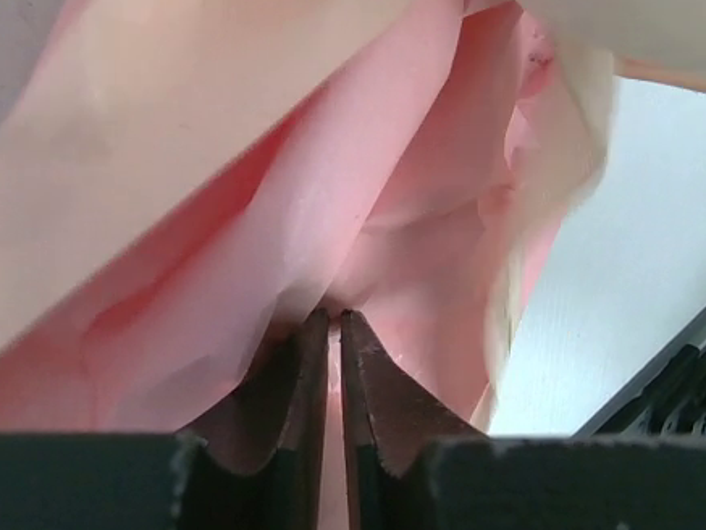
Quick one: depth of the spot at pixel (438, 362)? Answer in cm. The spot at pixel (438, 362) has a depth from the camera of 17.3 cm.
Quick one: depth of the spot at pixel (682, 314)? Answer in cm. The spot at pixel (682, 314) has a depth from the camera of 39.4 cm.
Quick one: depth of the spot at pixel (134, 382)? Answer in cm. The spot at pixel (134, 382) has a depth from the camera of 11.4 cm.
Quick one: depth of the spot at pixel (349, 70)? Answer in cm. The spot at pixel (349, 70) has a depth from the camera of 11.1 cm.
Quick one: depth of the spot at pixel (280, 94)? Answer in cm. The spot at pixel (280, 94) has a depth from the camera of 10.4 cm.
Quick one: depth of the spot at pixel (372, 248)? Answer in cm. The spot at pixel (372, 248) has a depth from the camera of 14.9 cm.
